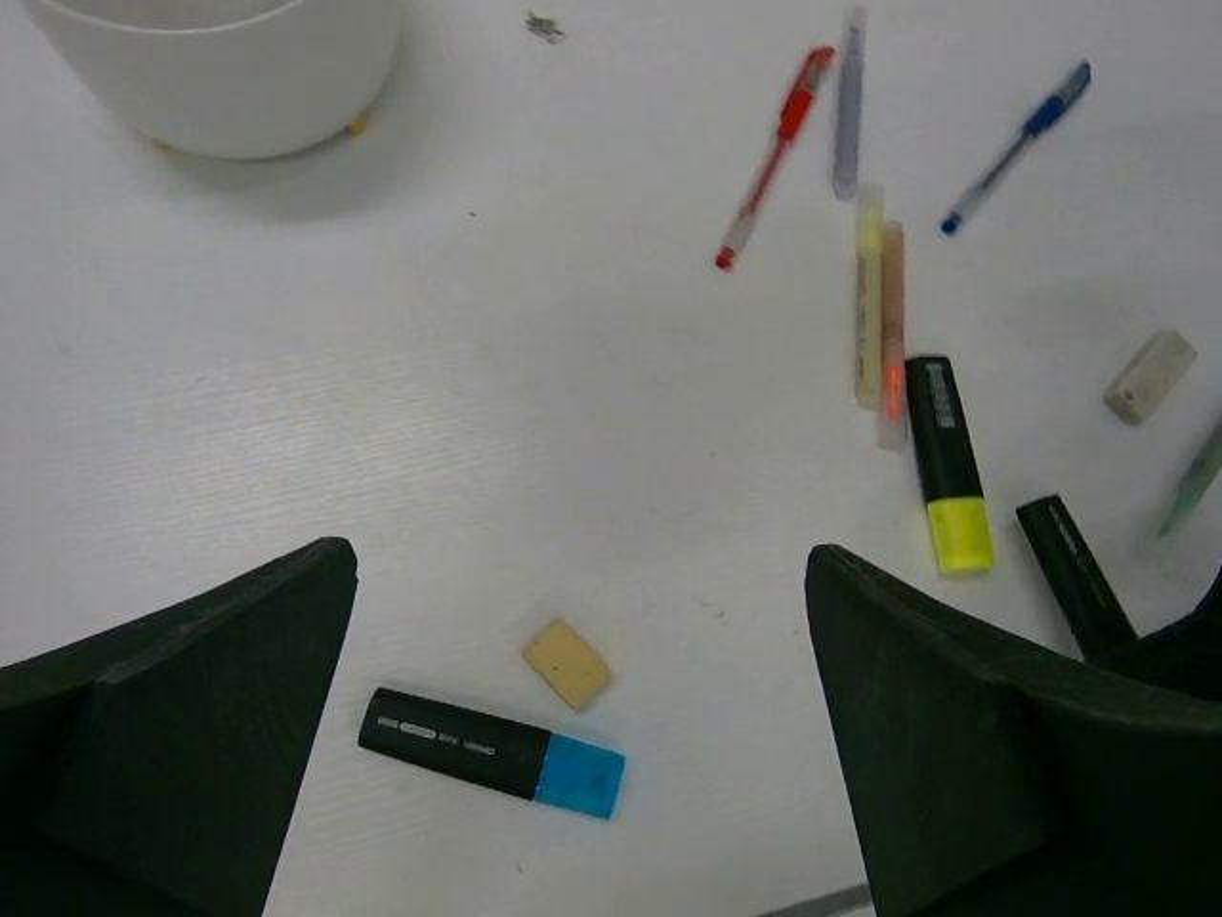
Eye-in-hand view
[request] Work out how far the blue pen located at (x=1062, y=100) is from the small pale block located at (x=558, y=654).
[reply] 41.1cm
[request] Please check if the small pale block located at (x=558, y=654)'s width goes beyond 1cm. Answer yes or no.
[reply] Yes
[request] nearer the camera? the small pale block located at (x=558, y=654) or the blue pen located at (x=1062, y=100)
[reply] The small pale block
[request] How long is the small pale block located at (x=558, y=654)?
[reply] 3.3cm
